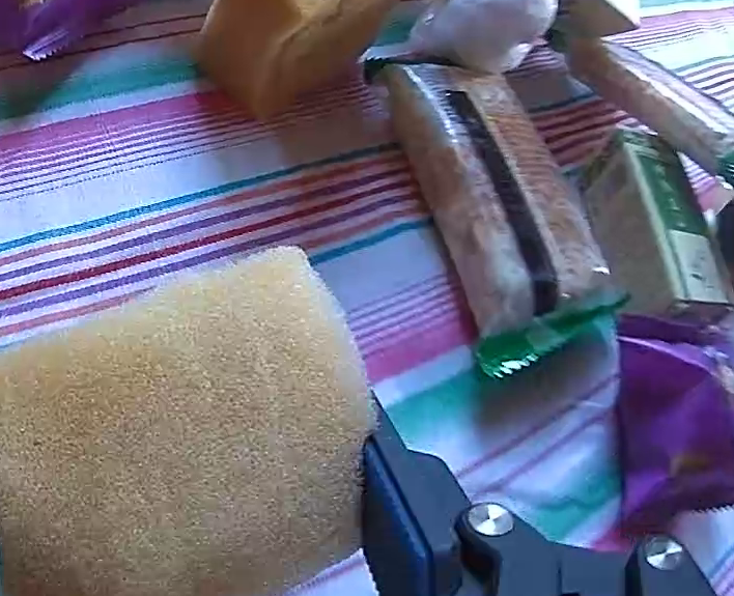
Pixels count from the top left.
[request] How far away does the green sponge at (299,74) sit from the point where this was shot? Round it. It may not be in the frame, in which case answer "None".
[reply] None
